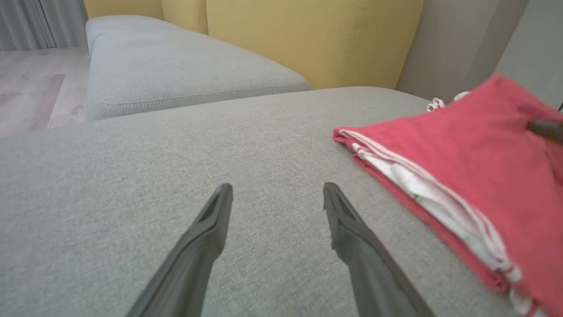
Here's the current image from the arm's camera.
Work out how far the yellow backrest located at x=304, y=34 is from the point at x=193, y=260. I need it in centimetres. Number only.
79.8

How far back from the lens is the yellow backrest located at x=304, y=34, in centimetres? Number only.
73.8

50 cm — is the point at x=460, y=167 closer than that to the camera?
Yes.

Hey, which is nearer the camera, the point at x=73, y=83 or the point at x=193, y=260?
point at x=193, y=260

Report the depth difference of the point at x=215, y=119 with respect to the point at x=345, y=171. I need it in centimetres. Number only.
6.7

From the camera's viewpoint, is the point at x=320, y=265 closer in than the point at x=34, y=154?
Yes.

